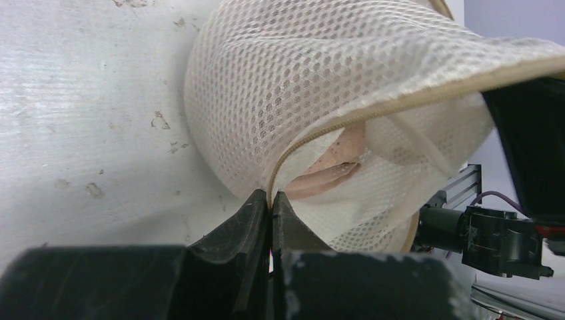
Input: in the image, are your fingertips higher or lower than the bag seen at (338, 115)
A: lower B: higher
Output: A: lower
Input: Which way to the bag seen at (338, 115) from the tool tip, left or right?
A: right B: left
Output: A: right
